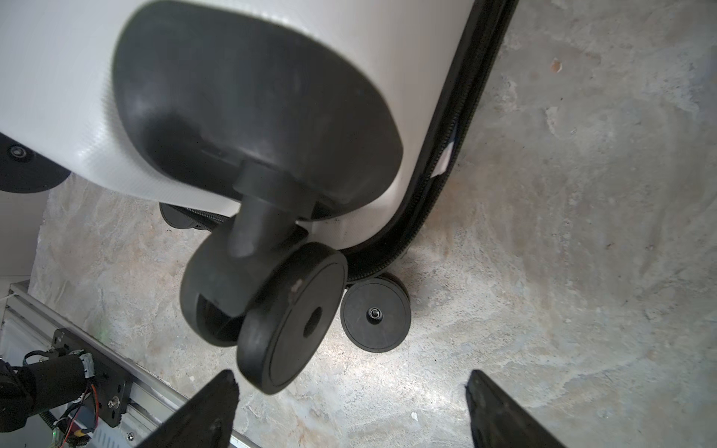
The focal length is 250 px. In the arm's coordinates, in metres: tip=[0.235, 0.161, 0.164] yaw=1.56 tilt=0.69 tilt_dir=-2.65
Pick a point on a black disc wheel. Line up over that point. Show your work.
Black disc wheel: pixel (374, 305)
Going straight down, the gripper lands at: (395, 327)
Error right in the picture ≈ -0.015 m
Error up in the picture ≈ 0.015 m
Picture right, in the arm's axes = (cos(yaw), sin(yaw)) = (cos(1.56), sin(1.56)) = (0.011, 1.000)
Picture up, in the arm's axes = (-sin(yaw), cos(yaw)) = (-1.000, 0.011)
Move = error right × picture right + error up × picture up = -0.015 × (0.011, 1.000) + 0.015 × (-1.000, 0.011) = (-0.015, -0.015) m
Target = tip + move = (0.235, 0.161) + (-0.015, -0.015) = (0.220, 0.146) m
Length of the move = √((-0.015)² + (-0.015)²) = 0.021 m
Lined up before the move (within 0.02 m)? 0.021 ≥ 0.02, so no
